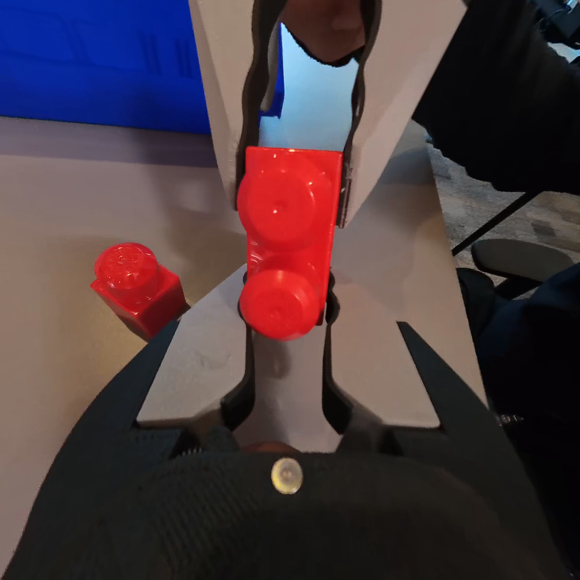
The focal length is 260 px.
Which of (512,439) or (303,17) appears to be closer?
(303,17)

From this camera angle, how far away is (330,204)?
78mm

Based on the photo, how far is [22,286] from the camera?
166 mm

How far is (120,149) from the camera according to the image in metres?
0.232

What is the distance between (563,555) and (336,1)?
534 mm

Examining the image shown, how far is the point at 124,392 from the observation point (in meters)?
0.069

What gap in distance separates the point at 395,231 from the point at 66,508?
27.1 centimetres

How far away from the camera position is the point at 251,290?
83 mm

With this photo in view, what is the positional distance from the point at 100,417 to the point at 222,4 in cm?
11.5

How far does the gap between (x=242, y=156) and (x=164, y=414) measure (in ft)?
0.258

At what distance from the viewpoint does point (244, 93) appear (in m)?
0.081

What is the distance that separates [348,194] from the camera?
0.288 feet

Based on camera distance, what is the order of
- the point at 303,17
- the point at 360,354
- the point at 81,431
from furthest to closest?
the point at 303,17 → the point at 360,354 → the point at 81,431

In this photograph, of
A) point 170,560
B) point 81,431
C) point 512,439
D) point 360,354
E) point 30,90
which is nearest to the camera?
point 170,560

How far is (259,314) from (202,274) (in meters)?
0.124

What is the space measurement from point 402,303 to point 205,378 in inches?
7.47

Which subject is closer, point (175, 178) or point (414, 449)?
point (414, 449)

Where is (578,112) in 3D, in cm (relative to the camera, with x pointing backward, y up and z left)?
(-24.1, 16.2, -26.5)

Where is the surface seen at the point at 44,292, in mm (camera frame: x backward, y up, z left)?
(-167, -2, 154)

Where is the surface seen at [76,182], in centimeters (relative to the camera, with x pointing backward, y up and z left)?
(-20.8, 8.4, 16.6)

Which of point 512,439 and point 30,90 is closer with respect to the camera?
point 30,90

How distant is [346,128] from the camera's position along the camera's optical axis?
320mm

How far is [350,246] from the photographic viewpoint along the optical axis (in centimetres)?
23.7
